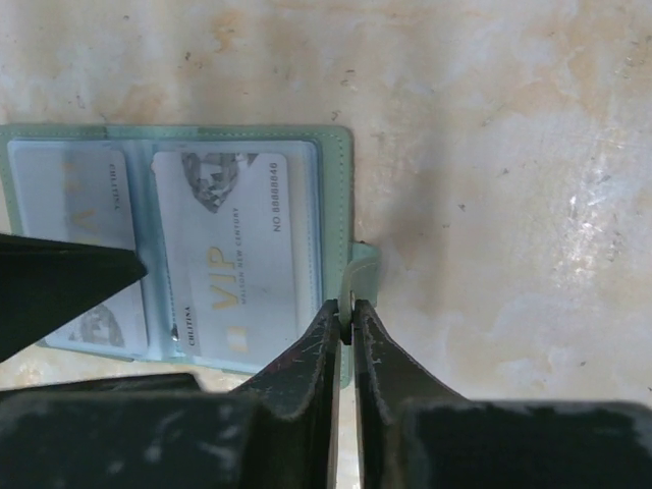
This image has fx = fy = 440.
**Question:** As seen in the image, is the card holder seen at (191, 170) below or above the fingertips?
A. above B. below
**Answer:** A

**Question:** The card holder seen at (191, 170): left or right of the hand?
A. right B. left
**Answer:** B

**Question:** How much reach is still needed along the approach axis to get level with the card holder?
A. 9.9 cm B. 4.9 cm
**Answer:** B

